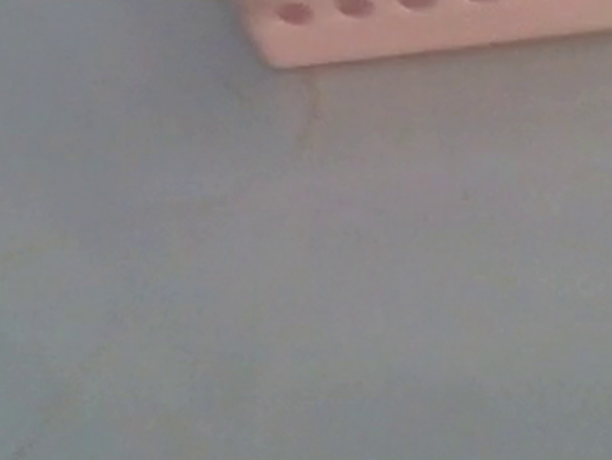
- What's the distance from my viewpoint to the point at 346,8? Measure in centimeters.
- I'd estimate 21.2cm.
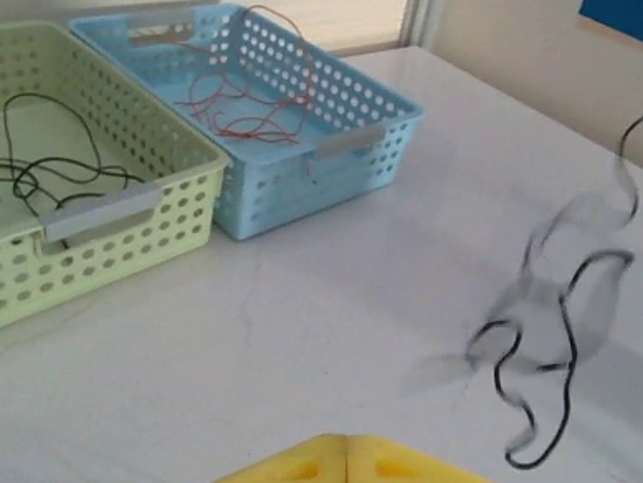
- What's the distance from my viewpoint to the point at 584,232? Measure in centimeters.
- I'd estimate 62.8cm.
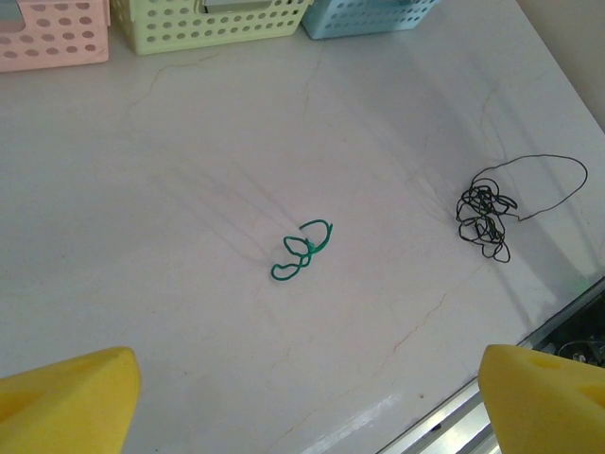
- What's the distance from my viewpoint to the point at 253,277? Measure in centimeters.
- I'd estimate 33.0cm.
